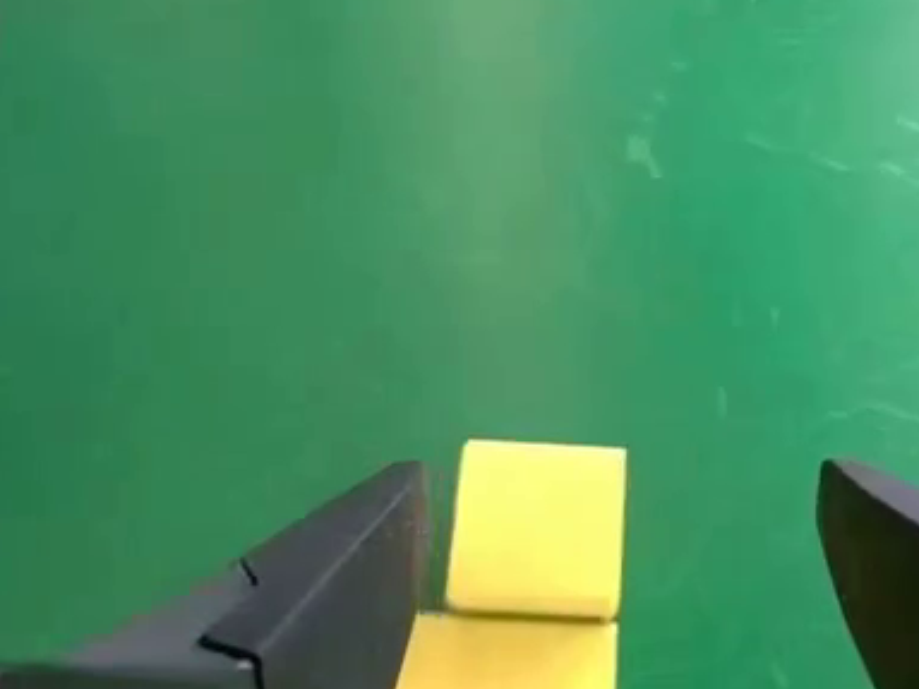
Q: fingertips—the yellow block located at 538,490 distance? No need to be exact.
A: Distance is 3 cm.
